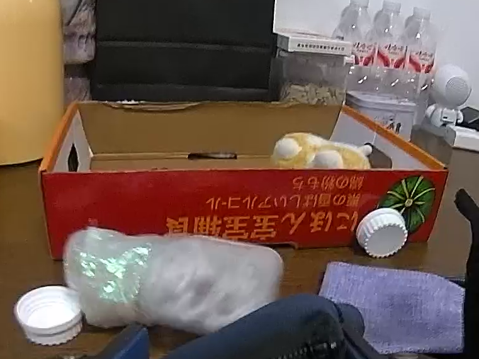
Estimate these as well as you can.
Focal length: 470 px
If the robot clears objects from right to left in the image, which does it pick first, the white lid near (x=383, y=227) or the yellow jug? the white lid
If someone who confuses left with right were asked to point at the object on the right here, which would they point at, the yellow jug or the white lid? the yellow jug
